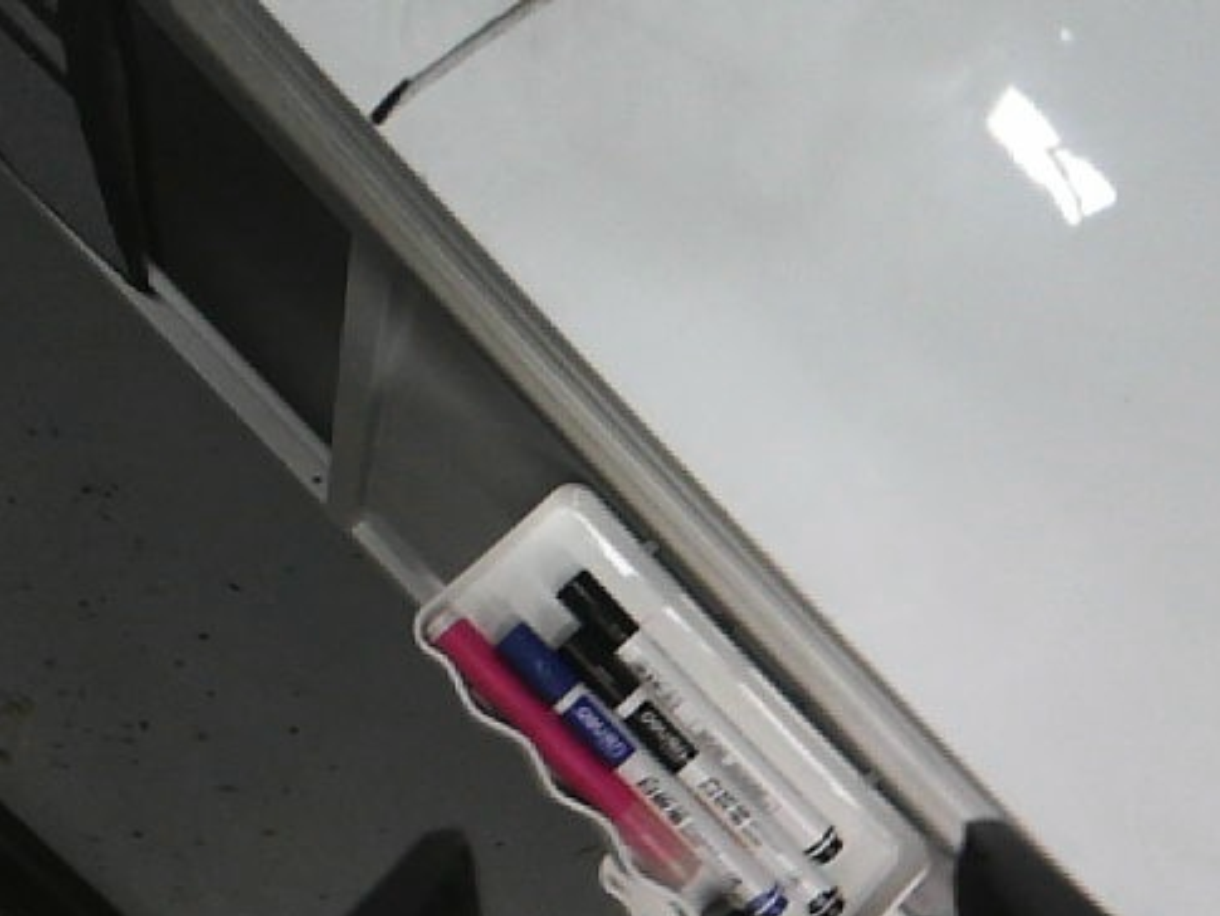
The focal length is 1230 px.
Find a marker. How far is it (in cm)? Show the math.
Pixel: (776, 798)
Edges: (568, 581), (833, 857)
Span in pixels = sqrt((833 - 568)**2 + (857 - 581)**2) = 383 px
Actual span ~ 14.3 cm
Depth = focal length * actual span / span in pixels = 1230 * 14.3 / 383 = 45.9 cm
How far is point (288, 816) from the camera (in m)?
1.051
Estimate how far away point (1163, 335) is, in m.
0.265
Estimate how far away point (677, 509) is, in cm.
31.2
